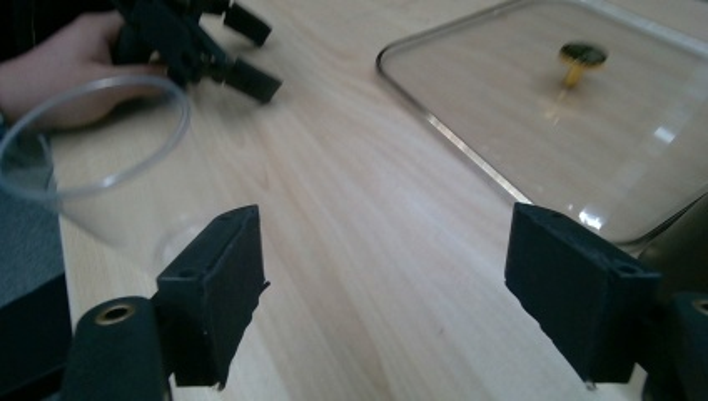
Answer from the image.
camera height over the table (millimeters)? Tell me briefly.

The lens's height over the table is 180 mm.

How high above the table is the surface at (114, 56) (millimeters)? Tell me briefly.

Relative to the table, the height of the surface at (114, 56) is 41 mm.

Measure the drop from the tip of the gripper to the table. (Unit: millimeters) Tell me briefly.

The fingertips are 88 mm off the table.

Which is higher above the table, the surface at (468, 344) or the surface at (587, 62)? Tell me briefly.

The one that's higher is the surface at (587, 62).

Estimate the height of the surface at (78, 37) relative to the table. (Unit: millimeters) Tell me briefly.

Relative to the table, the height of the surface at (78, 37) is 59 mm.

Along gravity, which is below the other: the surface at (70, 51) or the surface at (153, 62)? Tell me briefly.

The one that's lower is the surface at (153, 62).

